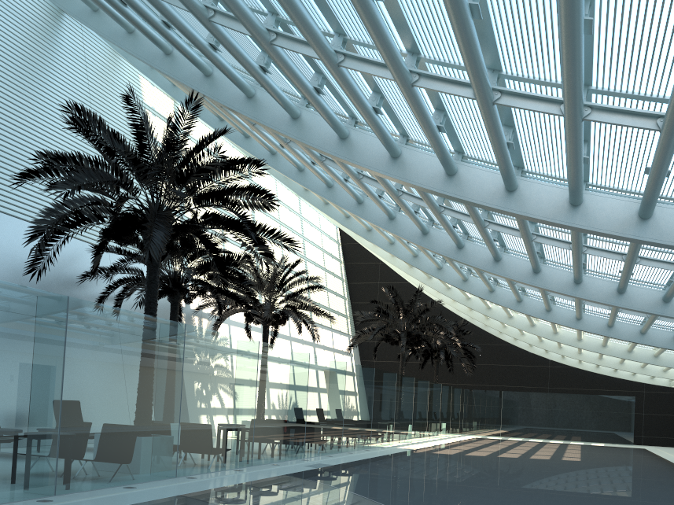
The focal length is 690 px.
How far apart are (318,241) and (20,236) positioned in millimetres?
23840

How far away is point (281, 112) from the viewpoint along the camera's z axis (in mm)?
12074

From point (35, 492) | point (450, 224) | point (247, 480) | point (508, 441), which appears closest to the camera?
point (35, 492)

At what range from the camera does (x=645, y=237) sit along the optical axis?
9639 mm

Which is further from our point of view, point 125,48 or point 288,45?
point 125,48

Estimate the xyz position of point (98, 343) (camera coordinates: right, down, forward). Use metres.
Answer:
(-3.37, 1.28, 9.74)

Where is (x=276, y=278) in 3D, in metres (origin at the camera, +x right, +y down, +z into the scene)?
(-2.21, 0.95, 25.42)

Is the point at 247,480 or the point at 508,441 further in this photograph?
the point at 508,441

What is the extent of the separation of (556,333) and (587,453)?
496 centimetres

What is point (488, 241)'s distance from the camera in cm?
1463

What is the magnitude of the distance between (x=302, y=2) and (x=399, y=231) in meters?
9.68

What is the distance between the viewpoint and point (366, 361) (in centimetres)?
4264

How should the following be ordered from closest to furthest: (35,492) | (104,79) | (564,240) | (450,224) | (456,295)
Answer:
(35,492)
(564,240)
(450,224)
(104,79)
(456,295)

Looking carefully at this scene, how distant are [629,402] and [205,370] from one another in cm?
3020

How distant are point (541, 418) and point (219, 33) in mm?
32706

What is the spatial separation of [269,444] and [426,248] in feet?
20.1

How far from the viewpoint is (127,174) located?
1341 centimetres

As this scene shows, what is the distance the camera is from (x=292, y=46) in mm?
8759

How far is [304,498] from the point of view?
989cm

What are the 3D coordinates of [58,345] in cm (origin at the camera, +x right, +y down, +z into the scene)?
(-364, 122, 900)

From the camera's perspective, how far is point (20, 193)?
1842cm

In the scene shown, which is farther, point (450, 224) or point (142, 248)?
point (450, 224)

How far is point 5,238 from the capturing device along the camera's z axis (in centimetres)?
1742
